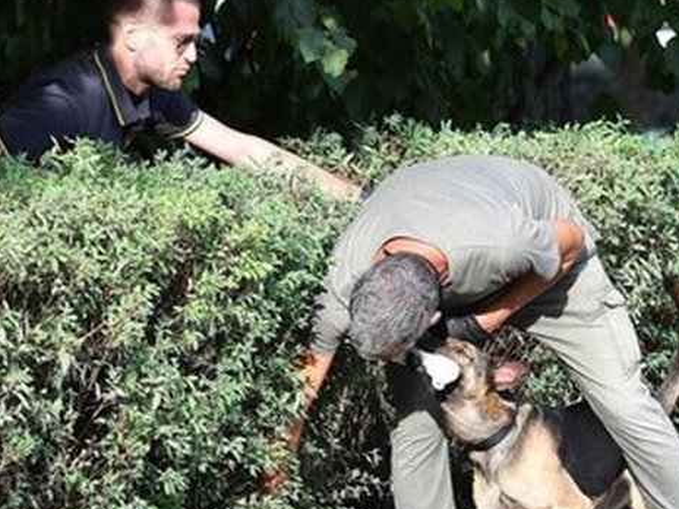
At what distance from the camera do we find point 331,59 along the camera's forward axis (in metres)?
17.7

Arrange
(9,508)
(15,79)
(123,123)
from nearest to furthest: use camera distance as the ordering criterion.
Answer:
(9,508) < (123,123) < (15,79)

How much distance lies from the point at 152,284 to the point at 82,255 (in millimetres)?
471

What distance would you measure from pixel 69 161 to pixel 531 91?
7714 mm

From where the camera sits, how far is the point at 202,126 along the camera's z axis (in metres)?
16.7

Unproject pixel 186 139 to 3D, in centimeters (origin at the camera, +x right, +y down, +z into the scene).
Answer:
(-45, -34, 1667)

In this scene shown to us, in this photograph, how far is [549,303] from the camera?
49.9 ft

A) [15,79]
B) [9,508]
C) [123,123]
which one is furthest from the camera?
[15,79]

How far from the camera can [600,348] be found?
15.3 meters

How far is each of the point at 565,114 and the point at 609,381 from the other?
7449 millimetres

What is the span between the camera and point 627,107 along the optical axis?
32.6m

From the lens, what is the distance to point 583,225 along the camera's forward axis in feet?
50.6

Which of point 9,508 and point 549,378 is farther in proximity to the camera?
point 549,378

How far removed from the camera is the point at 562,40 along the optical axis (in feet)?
65.0

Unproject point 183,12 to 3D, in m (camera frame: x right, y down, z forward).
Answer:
(-0.45, -0.70, 16.18)

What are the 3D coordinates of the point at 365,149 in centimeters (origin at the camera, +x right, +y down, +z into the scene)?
(8, -32, 1725)

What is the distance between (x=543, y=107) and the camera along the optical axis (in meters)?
22.2

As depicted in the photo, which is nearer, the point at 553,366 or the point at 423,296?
the point at 423,296

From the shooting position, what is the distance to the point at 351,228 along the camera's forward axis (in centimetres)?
1473

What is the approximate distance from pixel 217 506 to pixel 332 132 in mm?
3732

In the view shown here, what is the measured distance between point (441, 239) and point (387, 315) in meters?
0.51

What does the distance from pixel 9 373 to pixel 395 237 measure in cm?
178

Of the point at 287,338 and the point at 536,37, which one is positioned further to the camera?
the point at 536,37
